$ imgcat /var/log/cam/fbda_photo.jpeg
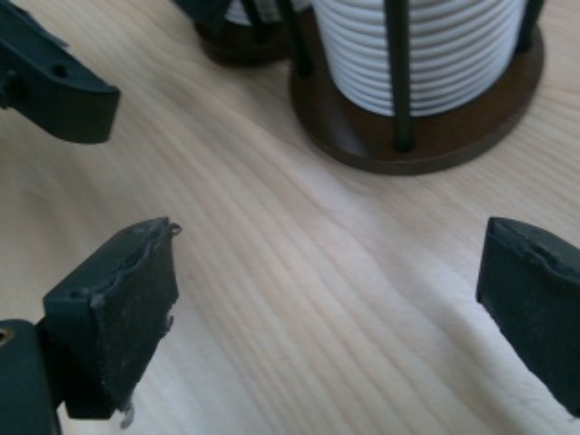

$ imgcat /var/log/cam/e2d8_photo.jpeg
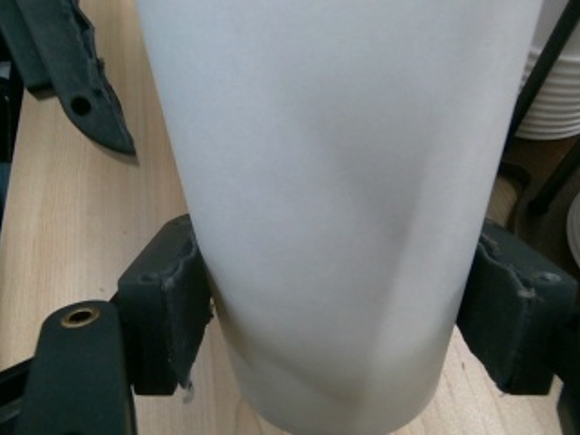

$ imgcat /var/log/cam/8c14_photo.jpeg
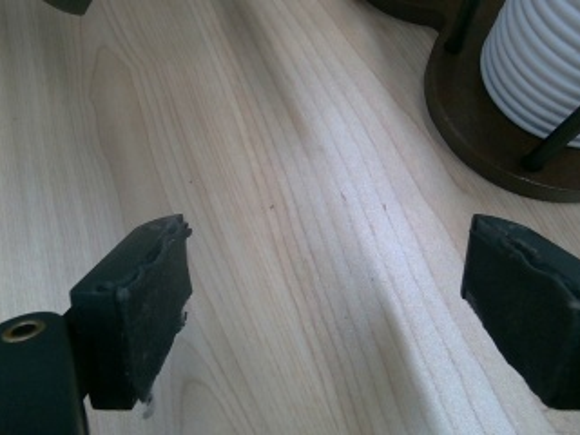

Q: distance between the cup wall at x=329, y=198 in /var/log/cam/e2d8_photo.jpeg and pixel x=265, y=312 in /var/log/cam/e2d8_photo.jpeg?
~0.027 m
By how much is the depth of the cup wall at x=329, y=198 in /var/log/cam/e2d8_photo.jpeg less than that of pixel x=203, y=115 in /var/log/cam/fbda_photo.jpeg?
0.156 m
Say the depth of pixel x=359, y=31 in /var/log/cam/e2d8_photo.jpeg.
~0.043 m
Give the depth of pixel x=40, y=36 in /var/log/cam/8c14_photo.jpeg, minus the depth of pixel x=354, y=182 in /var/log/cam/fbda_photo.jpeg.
0.047 m
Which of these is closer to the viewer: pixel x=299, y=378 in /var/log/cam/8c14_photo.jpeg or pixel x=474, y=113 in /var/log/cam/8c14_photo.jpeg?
pixel x=299, y=378 in /var/log/cam/8c14_photo.jpeg
